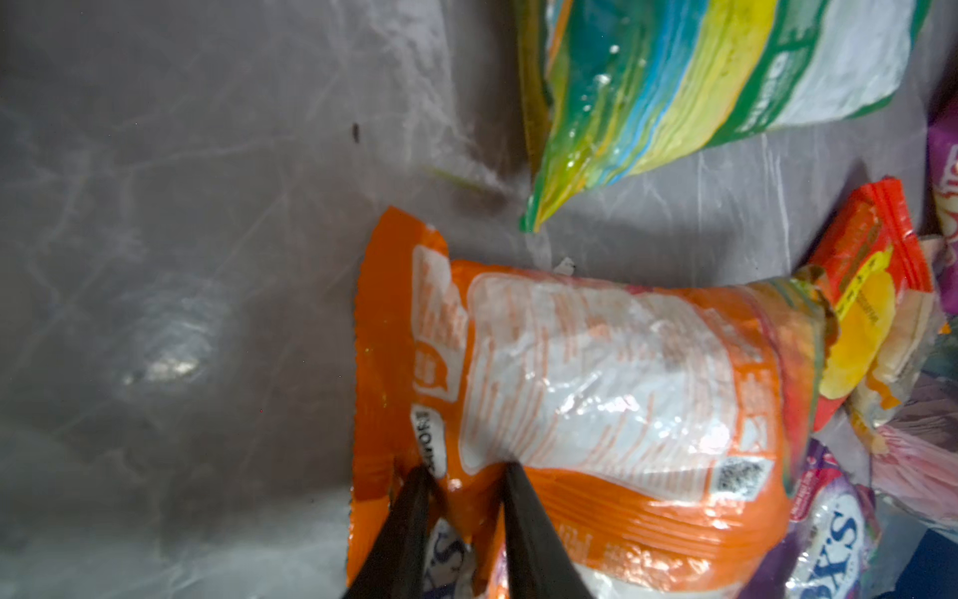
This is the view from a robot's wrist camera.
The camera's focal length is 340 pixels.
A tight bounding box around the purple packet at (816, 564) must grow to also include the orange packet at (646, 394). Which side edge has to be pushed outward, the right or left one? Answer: left
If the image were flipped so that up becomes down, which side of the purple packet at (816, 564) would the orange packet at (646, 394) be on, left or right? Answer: left
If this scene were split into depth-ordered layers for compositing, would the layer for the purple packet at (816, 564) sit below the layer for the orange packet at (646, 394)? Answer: yes
